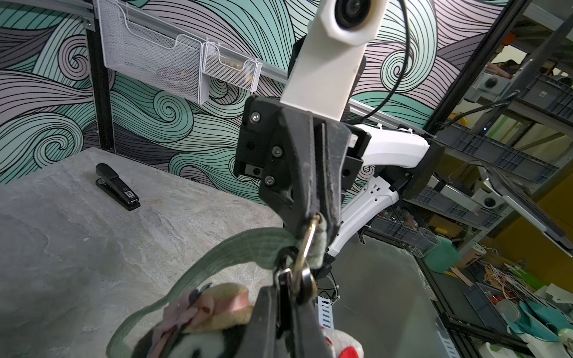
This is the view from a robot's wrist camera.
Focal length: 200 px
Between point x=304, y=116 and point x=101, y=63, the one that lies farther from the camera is point x=101, y=63.
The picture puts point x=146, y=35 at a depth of 0.514 metres.
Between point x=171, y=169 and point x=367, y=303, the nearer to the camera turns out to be point x=367, y=303.
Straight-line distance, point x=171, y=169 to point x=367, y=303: 0.803 metres.
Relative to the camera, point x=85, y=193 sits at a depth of 0.539 metres.
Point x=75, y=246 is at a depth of 0.429 metres.
